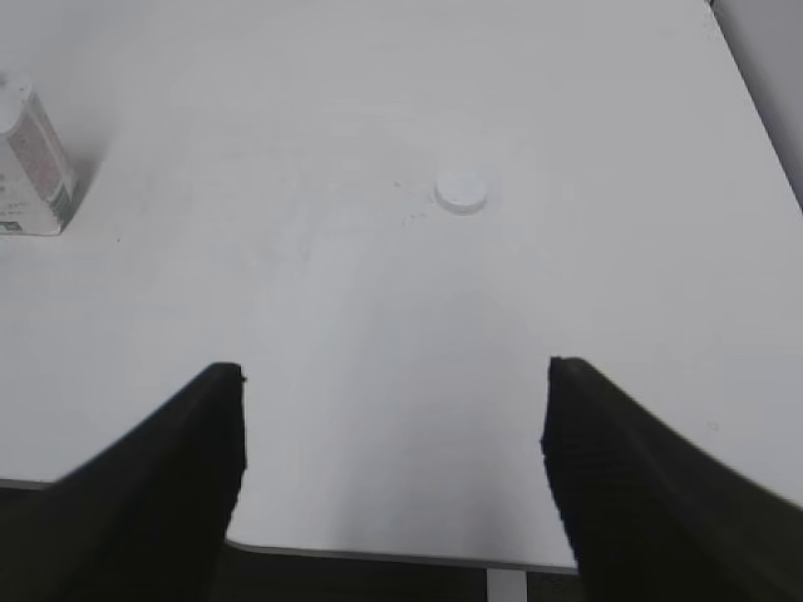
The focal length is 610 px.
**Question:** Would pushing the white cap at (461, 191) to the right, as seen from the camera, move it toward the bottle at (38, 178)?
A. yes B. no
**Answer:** B

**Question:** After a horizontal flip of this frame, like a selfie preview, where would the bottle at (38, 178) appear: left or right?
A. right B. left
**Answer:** A

